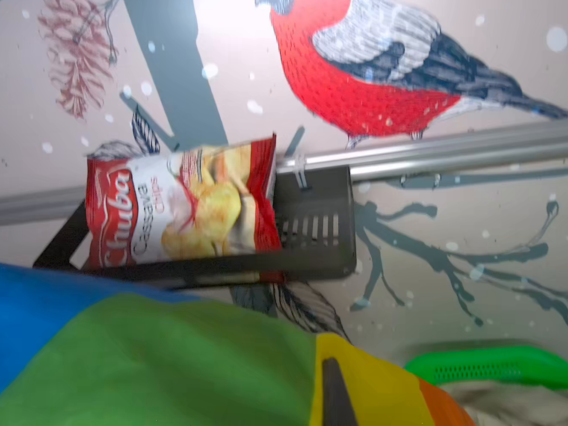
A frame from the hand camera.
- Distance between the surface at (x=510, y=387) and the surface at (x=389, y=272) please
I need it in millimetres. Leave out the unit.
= 226
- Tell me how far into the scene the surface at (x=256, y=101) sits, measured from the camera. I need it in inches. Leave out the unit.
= 16.7
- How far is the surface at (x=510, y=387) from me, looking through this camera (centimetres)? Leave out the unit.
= 38.5
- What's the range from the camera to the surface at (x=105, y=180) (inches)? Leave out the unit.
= 16.6
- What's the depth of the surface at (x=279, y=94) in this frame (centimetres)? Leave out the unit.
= 41.3
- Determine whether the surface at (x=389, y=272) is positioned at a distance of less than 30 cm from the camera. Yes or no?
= no
